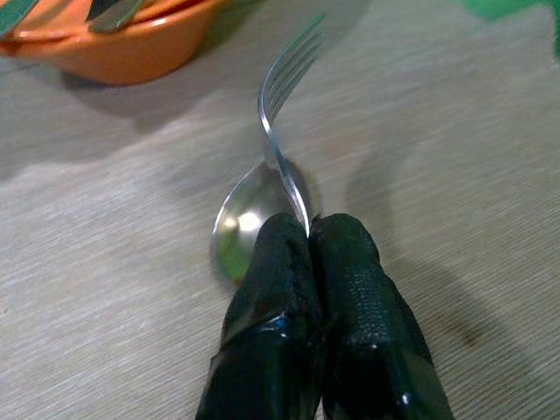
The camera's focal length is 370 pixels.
[request] Is distance camera to point (408,10) smaller than 600 millimetres?
[reply] Yes
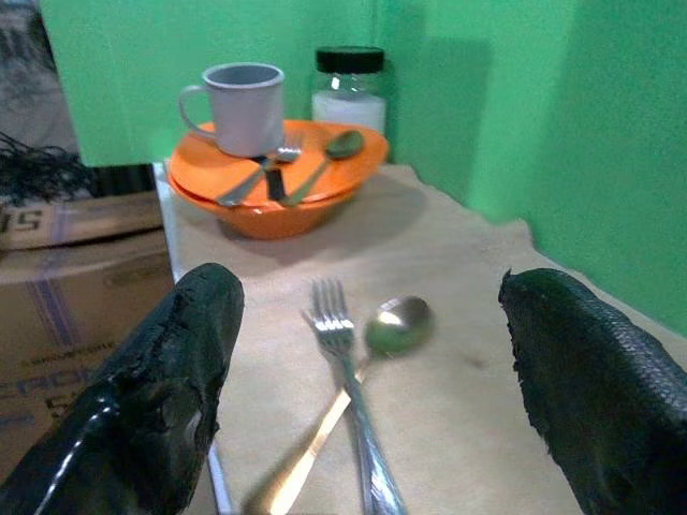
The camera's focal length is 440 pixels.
[request] Is distance camera to point (457,61) smaller than 300 millimetres?
[reply] No
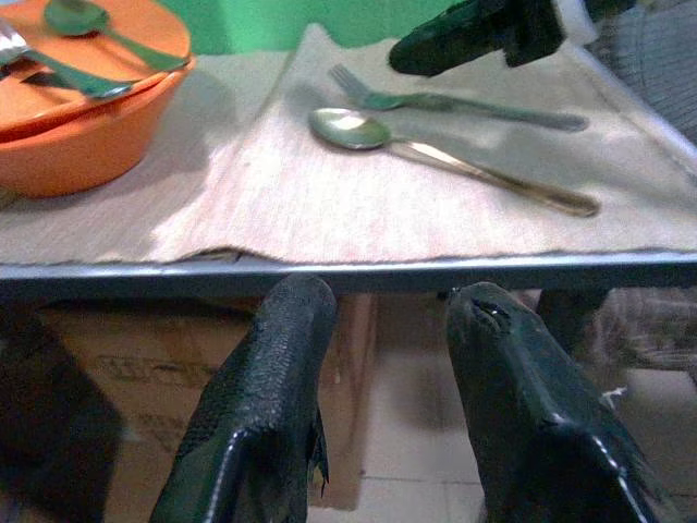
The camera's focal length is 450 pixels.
[request] Is distance camera to point (484,321) smaller than 60 millimetres?
[reply] No
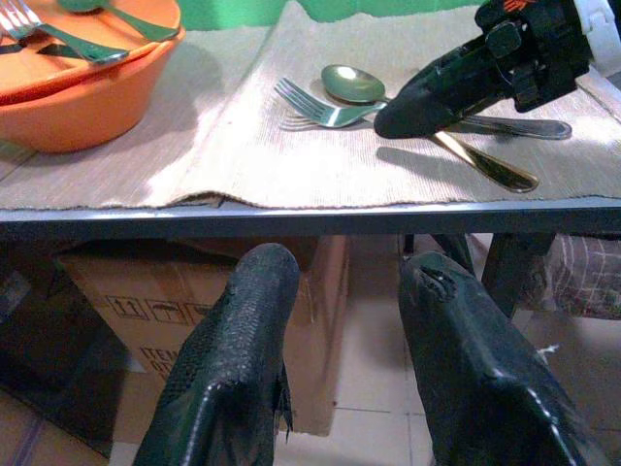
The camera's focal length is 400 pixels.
[request] Is distance camera to point (287,202) smaller than 400 millimetres?
[reply] Yes
